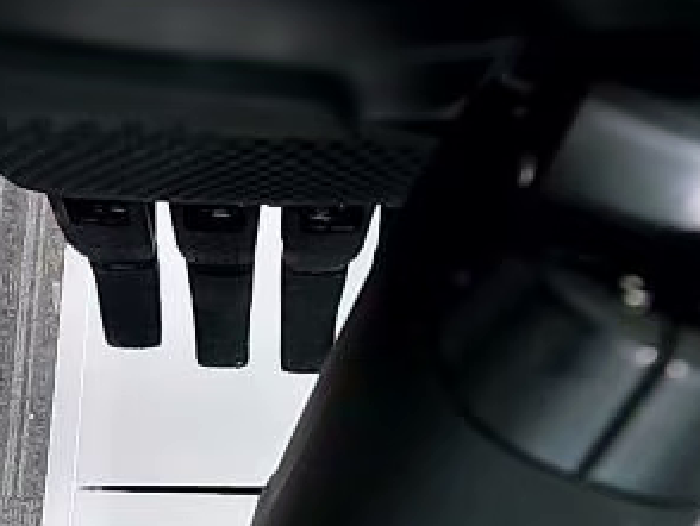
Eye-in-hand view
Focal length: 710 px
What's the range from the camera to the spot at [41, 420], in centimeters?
About 59.5 centimeters
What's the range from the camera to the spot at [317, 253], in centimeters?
About 12.6 centimeters
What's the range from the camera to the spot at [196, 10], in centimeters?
About 5.0 centimeters
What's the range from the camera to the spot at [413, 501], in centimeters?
About 5.4 centimeters
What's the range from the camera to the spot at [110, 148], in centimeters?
About 7.5 centimeters
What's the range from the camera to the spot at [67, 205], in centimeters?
About 11.2 centimeters
